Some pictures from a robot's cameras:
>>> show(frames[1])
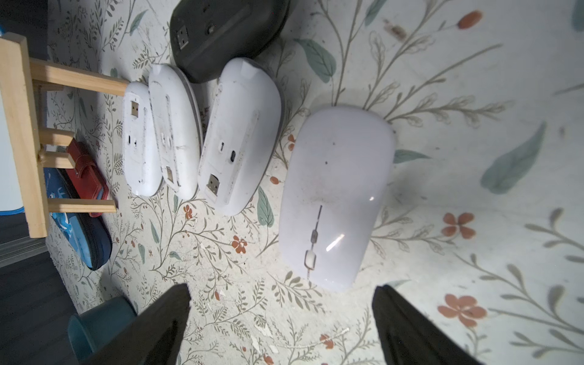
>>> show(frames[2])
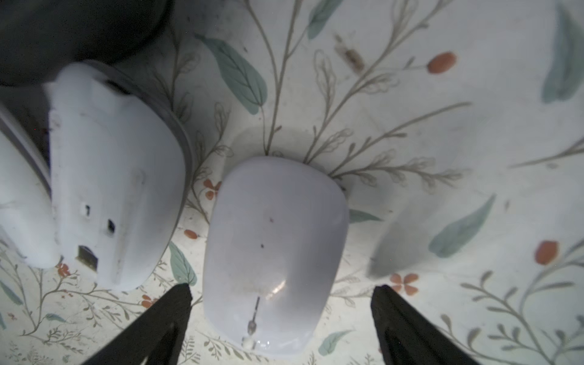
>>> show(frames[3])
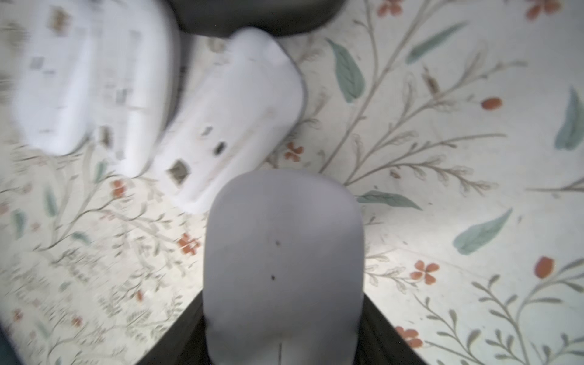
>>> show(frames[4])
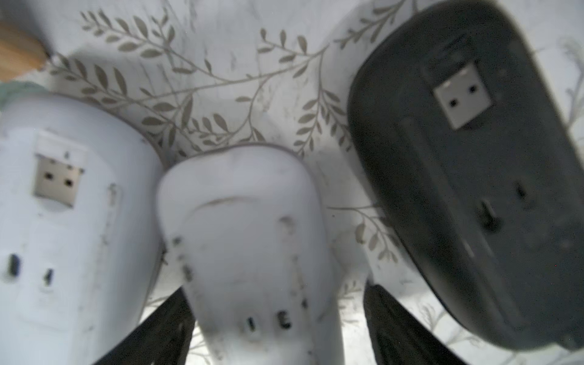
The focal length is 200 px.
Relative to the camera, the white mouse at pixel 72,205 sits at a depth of 64 mm.
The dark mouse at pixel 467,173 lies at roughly 60 mm from the camera.
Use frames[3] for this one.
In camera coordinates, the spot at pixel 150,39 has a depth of 109 mm.
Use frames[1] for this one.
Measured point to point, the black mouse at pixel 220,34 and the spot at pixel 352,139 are 101 mm apart.
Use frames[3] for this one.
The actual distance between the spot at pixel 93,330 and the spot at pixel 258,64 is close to 305 mm.
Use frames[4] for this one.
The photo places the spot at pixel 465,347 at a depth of 102 mm.
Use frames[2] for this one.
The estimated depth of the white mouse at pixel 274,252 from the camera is 82 mm.
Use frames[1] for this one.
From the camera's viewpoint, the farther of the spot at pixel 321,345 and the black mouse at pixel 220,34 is the spot at pixel 321,345.
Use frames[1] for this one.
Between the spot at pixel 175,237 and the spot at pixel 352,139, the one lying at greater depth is the spot at pixel 175,237.
